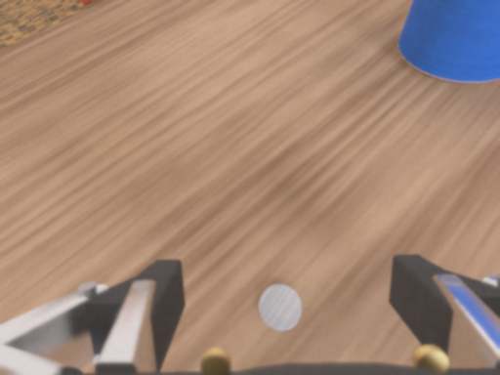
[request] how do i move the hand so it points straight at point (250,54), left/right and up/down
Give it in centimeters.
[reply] left 1cm and up 11cm
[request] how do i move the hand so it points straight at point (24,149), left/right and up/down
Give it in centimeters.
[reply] left 17cm and up 4cm
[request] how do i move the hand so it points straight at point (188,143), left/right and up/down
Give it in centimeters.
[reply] left 5cm and up 4cm
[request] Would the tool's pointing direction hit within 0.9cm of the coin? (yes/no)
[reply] no
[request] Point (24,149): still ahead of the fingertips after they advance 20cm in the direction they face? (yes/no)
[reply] no
